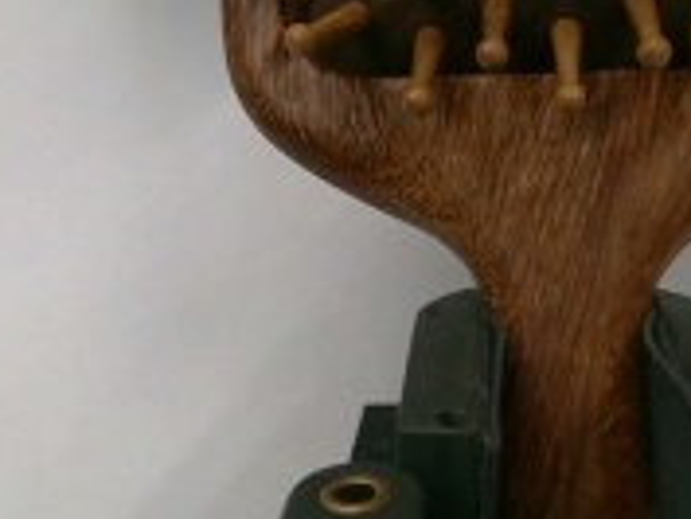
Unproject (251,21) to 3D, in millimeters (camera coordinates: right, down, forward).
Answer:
(-9, -24, 89)

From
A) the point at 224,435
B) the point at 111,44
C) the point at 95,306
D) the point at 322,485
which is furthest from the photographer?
the point at 111,44

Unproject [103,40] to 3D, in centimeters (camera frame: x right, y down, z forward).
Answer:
(-6.3, -5.8, 24.3)

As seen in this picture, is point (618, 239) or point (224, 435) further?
point (224, 435)

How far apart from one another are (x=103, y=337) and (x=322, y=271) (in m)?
0.049

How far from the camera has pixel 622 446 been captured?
81 mm

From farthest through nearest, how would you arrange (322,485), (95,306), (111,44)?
(111,44), (95,306), (322,485)

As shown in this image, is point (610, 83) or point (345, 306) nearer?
point (610, 83)

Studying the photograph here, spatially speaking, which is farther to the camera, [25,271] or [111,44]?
[111,44]

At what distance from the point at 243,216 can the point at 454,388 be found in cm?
12.4

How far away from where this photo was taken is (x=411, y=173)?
8.6 cm

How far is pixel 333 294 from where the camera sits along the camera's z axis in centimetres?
17.7

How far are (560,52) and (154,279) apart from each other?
131 millimetres

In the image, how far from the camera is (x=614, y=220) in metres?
0.082

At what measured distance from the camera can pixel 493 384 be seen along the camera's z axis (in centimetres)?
7.8

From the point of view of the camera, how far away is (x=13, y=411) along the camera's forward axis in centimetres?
18.6

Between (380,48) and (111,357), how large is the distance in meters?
0.119

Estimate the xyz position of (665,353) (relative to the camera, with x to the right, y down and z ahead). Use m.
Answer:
(0.032, 0.009, 0.081)

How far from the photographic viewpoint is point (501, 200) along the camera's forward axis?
0.084 m

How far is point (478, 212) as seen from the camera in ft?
0.278

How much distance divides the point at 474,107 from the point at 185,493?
0.107 meters

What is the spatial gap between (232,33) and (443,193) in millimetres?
27

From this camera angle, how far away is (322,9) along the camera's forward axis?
3.48 inches
